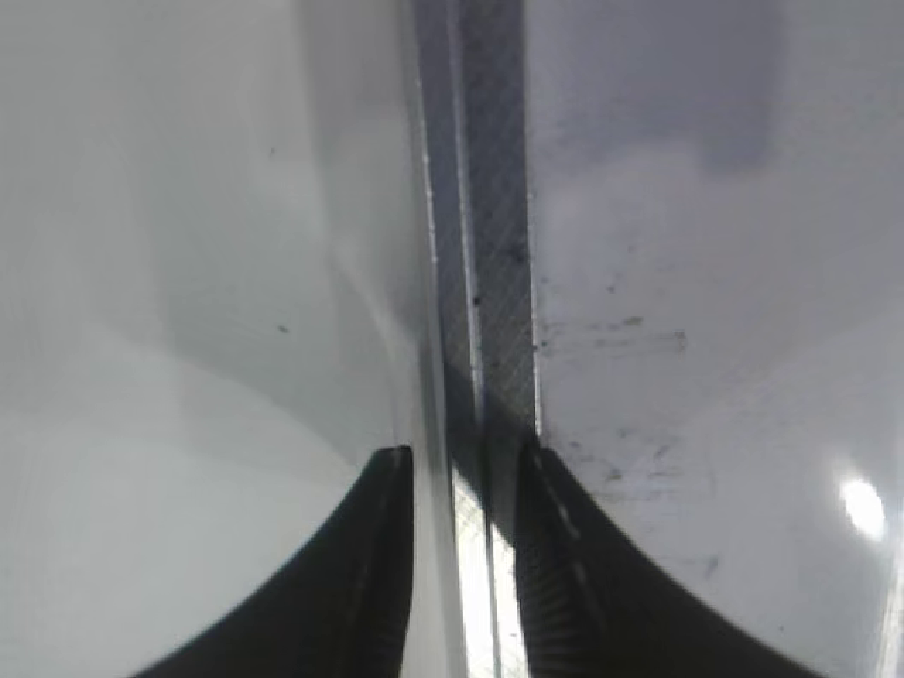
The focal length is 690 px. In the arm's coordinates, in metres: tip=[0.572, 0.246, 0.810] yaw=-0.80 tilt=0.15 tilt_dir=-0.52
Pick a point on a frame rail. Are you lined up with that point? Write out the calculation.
Frame rail: pixel (495, 281)
Going straight down, the gripper lands at: (460, 481)
Error right in the image: about 0.005 m
Error up in the image: about 0.037 m
Image right, in the arm's axes = (cos(yaw), sin(yaw)) = (cos(-0.80), sin(-0.80)) = (0.697, -0.717)
Image up, in the arm's axes = (-sin(yaw), cos(yaw)) = (0.717, 0.697)
Move = error right * image right + error up * image up = 0.005 * (0.697, -0.717) + 0.037 * (0.717, 0.697) = (0.030, 0.022) m
Target = tip + move = (0.572, 0.246) + (0.030, 0.022) = (0.602, 0.268) m
Distance to move = sqrt(0.030^2 + 0.022^2) = 0.037 m
Lined up (within 0.02 m)? 0.037 >= 0.02, so no
